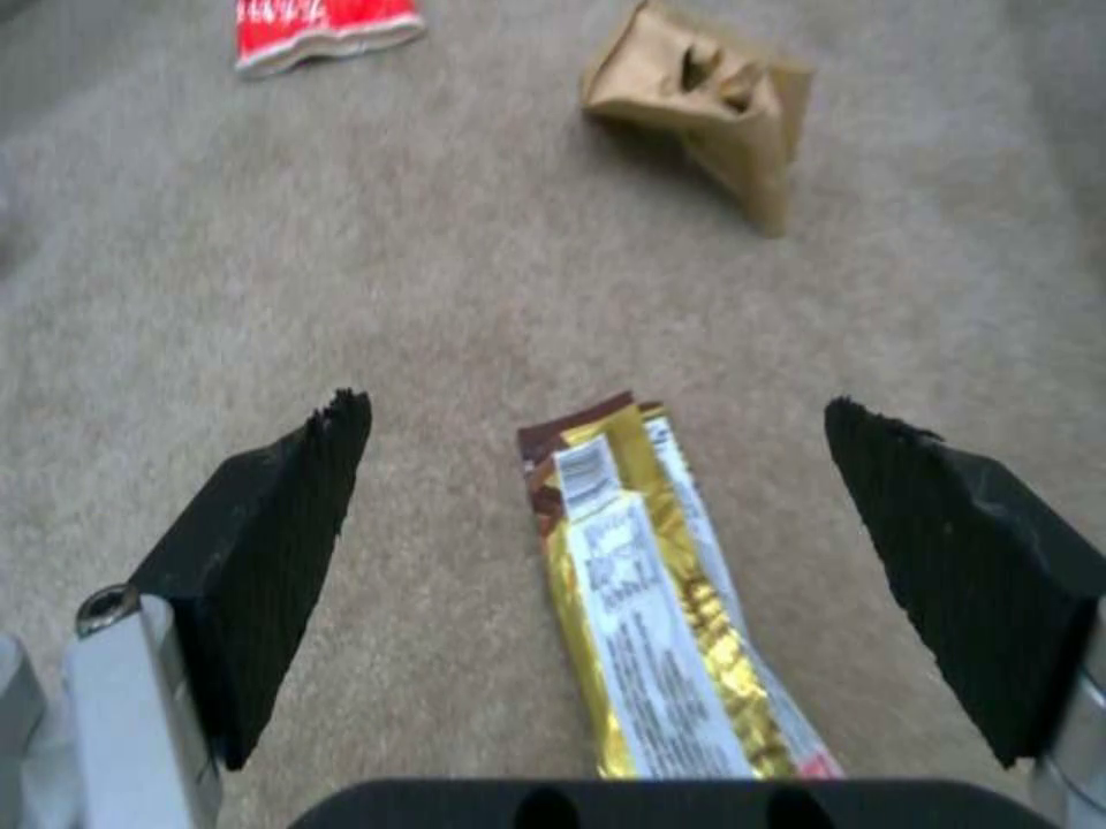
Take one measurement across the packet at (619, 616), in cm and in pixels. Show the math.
Actual size ≈ 5.9 cm
Opposite edges: (564, 638), (709, 582)
Size in the image = √((709 − 564)² + (638 − 582)²) = 155 px
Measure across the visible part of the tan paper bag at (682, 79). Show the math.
Actual size ≈ 14.1 cm
Opposite edges: (617, 35), (794, 155)
Size in the image = √((794 − 617)² + (155 − 35)²) = 214 px
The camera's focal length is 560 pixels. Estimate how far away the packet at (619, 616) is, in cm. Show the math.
Distance = focal length × actual size ÷ size in the image = 560 × 5.9 ÷ 155 = 21.3 cm
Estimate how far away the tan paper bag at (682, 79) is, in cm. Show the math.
Distance = focal length × actual size ÷ size in the image = 560 × 14.1 ÷ 214 = 36.9 cm
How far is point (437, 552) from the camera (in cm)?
25.5
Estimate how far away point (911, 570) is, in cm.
9.7
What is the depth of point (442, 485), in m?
0.272
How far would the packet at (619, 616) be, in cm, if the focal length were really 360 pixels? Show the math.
Distance = focal length × actual size ÷ size in the image = 360 × 5.9 ÷ 155 = 13.7 cm
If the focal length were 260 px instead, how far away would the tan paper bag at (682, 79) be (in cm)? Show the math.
Distance = focal length × actual size ÷ size in the image = 260 × 14.1 ÷ 214 = 17.1 cm
